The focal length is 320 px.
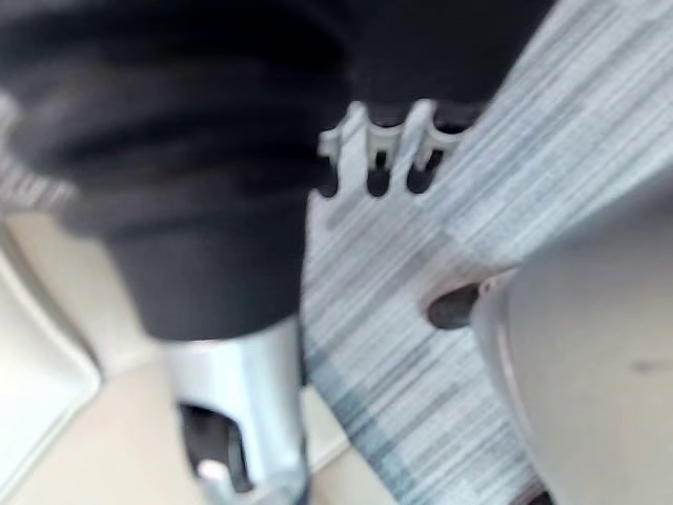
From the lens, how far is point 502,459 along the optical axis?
17.53 inches

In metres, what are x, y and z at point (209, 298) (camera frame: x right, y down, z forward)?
(-0.018, 0.005, 0.048)

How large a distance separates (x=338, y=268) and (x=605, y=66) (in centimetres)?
53.0

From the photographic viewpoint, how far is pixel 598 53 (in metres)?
0.49

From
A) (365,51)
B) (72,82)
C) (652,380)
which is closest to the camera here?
(72,82)

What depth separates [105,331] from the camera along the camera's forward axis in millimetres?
317

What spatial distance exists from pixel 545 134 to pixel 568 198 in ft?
0.37

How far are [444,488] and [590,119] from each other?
595 millimetres

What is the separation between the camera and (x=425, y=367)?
0.48m

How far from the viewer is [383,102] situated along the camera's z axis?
9.1 centimetres

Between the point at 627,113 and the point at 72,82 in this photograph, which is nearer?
the point at 72,82

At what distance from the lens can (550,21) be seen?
53.6 centimetres

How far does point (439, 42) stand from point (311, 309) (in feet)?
1.68

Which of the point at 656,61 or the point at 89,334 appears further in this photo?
the point at 656,61

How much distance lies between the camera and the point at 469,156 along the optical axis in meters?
0.53

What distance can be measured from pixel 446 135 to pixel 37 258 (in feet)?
1.33

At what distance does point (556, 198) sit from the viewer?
0.47m

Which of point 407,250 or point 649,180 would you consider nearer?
point 649,180

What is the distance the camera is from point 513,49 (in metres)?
0.08

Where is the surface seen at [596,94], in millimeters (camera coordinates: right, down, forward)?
(415, -262, 480)

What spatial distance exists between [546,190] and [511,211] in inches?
2.22

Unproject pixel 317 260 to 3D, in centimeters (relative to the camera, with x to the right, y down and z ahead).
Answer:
(-2.0, -0.7, 57.9)

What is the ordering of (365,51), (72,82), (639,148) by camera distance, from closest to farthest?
(72,82)
(365,51)
(639,148)
